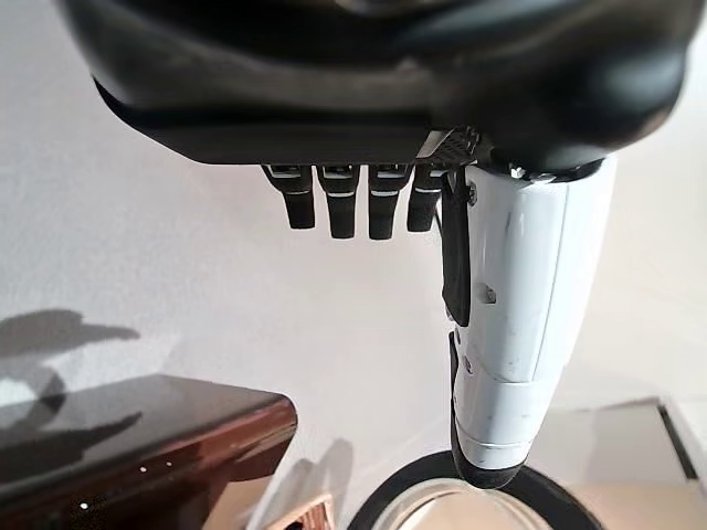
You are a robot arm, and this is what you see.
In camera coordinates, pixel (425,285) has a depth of 145.2 centimetres.
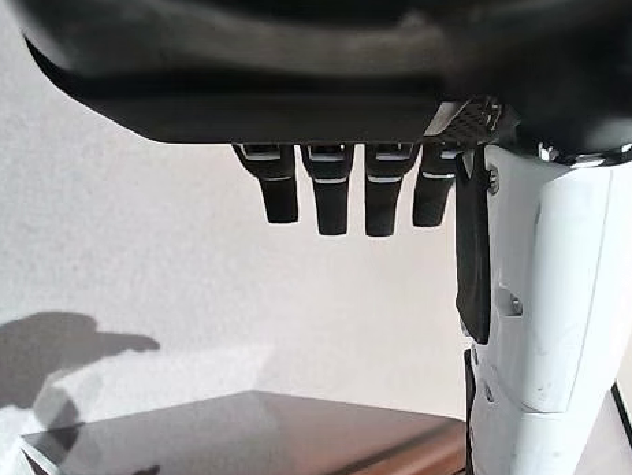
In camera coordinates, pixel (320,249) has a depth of 77.5 centimetres.
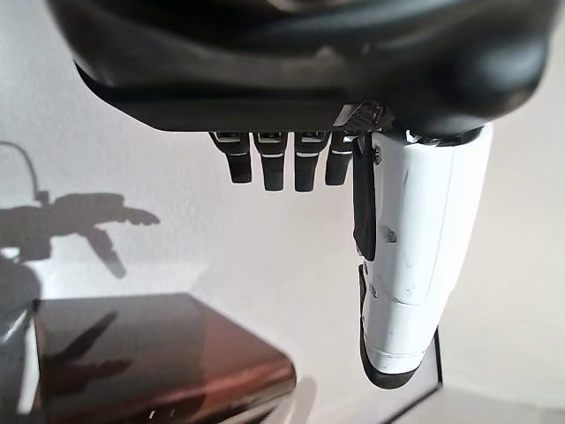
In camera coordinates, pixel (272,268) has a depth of 80.7 centimetres.
